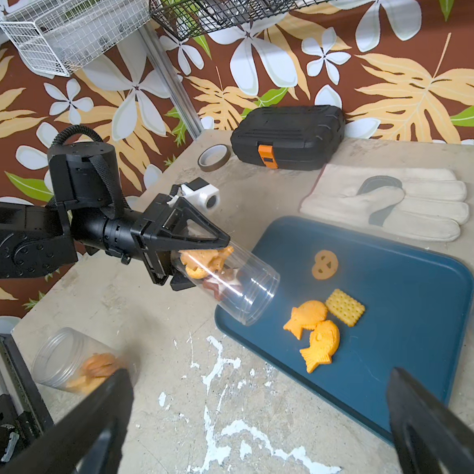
From which side should air be blown at the orange fish-shaped toy biscuit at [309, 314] to move it away from the photo's middle, right or left?
A: left
B: right
A
Starting from the centre of the picture, which direction leads toward the orange fish-shaped toy biscuit, right or left?
A: left
B: right
B
